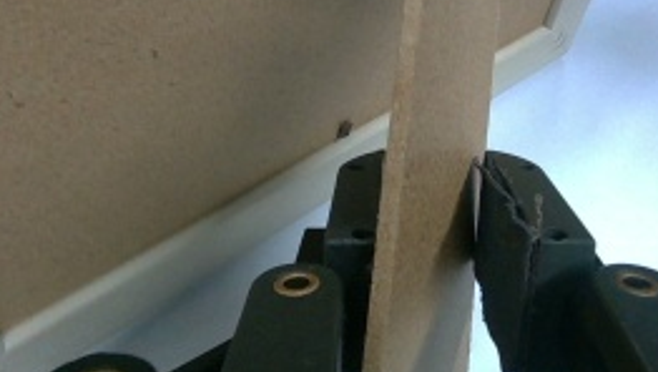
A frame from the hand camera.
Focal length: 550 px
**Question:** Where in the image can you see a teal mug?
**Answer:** I don't see a teal mug.

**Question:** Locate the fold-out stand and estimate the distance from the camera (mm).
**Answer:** (433, 129), 77 mm

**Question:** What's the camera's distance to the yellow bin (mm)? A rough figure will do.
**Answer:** No yellow bin in view, so I can't say.

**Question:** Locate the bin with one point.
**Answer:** I'd need a view that shows the bin, and this one doesn't.

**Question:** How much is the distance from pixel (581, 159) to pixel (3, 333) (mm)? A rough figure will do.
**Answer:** about 203 mm

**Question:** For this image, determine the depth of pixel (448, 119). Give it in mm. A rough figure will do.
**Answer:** about 82 mm

